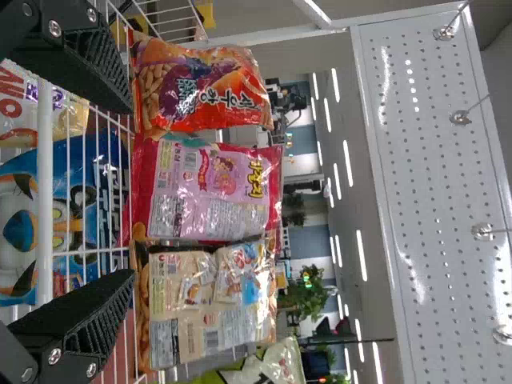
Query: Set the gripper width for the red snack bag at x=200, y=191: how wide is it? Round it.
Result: 0.14 m.
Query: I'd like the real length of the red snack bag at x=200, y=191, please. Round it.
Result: 0.22 m.
